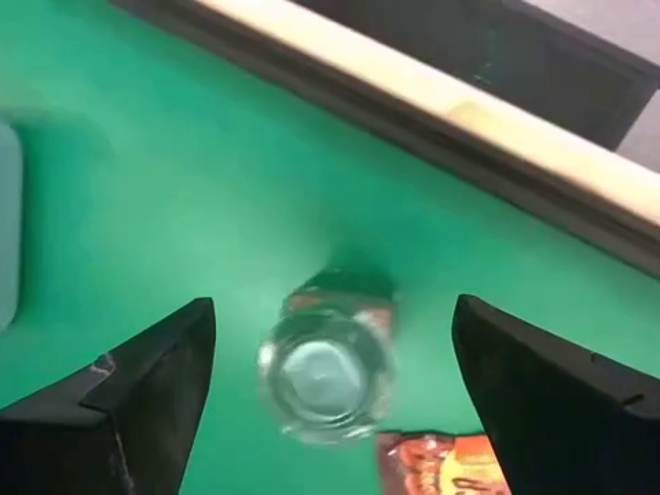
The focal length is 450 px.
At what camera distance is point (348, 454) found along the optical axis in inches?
10.09

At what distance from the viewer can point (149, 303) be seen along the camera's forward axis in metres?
0.27

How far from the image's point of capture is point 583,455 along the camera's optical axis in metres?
0.07

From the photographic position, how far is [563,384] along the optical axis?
0.239ft

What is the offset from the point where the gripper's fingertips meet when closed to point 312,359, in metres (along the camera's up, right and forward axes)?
(-0.018, -0.009, 0.035)

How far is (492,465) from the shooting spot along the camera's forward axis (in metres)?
0.23

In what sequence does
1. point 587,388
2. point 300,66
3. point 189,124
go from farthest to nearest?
point 189,124, point 300,66, point 587,388

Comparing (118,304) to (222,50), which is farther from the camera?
(118,304)

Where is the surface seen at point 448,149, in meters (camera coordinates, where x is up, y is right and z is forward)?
(0.048, 0.058, 0.223)

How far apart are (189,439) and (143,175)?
0.690 ft

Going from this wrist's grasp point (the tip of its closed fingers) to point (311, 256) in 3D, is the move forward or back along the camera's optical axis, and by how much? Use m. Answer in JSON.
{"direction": "forward", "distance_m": 0.140}

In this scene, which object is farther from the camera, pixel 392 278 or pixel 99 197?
pixel 99 197

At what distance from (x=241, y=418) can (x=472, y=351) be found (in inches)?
7.91

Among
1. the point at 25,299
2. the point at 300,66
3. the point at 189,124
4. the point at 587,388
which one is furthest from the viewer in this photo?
the point at 25,299

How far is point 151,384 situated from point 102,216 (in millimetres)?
234

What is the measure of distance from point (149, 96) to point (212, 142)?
4.8 centimetres

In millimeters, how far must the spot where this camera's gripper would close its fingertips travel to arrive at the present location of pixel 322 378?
43

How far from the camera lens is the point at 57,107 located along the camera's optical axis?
266mm

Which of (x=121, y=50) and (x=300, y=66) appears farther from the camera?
(x=121, y=50)

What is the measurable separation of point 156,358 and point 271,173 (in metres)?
0.19

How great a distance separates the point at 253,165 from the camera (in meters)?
0.25

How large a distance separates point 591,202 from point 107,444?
0.743 feet

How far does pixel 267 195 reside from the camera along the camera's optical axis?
0.823 ft

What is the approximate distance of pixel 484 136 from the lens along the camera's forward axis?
22.0 centimetres

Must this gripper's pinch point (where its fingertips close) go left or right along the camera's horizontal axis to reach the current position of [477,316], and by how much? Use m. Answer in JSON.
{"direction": "right", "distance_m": 0.028}

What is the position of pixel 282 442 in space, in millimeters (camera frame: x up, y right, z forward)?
(-114, -28, 261)

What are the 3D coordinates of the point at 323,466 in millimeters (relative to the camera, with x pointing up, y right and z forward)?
(-127, -4, 259)
